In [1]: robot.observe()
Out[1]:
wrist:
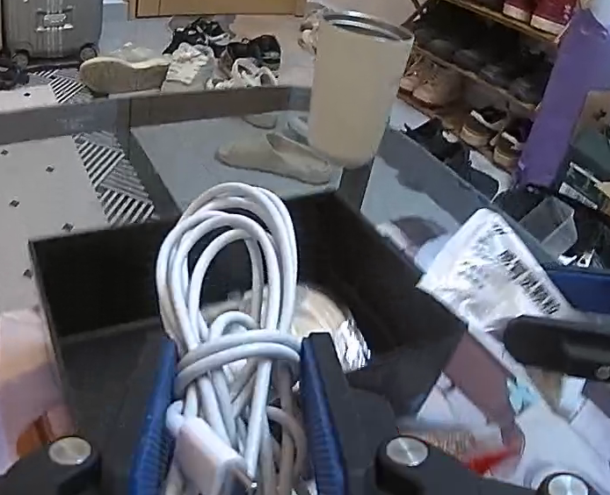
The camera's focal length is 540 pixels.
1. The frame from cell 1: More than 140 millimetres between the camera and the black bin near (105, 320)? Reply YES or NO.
YES
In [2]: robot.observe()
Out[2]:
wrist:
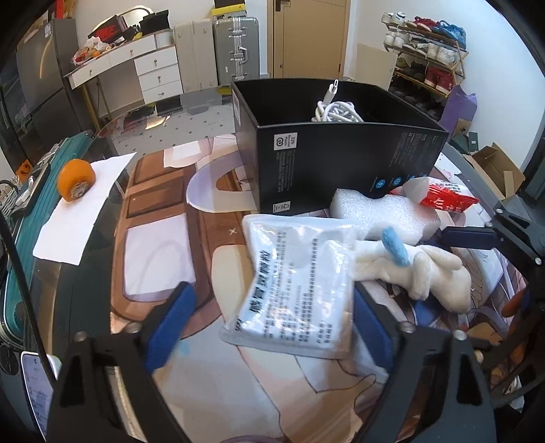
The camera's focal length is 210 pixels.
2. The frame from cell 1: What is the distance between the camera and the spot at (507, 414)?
It's 299 millimetres away.
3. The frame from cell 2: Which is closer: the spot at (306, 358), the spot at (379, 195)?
The nearer one is the spot at (306, 358).
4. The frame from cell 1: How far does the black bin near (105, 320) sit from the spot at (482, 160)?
Straight line: 1518 millimetres.
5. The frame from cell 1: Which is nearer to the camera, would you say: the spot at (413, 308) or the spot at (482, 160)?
The closer one is the spot at (413, 308).
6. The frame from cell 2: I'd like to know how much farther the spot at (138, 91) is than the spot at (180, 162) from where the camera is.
1254 millimetres farther.
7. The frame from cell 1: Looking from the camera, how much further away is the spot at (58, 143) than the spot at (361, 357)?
Looks like 176 millimetres.
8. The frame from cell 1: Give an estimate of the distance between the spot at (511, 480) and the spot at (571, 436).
Best guess: 60 millimetres.
